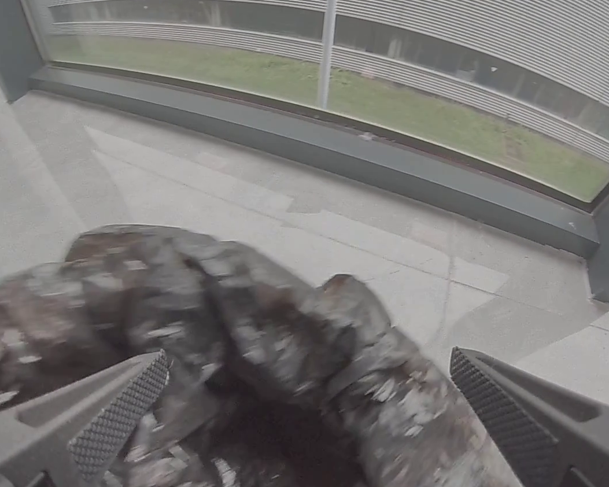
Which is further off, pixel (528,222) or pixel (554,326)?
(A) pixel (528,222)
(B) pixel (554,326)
(A) pixel (528,222)
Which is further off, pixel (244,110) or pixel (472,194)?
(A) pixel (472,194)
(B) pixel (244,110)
(B) pixel (244,110)
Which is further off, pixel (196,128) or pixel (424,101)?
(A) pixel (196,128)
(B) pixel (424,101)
(A) pixel (196,128)
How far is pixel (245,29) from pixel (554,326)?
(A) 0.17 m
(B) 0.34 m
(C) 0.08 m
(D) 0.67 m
(D) 0.67 m
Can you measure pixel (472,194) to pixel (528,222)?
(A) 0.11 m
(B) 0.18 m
(A) 0.11 m
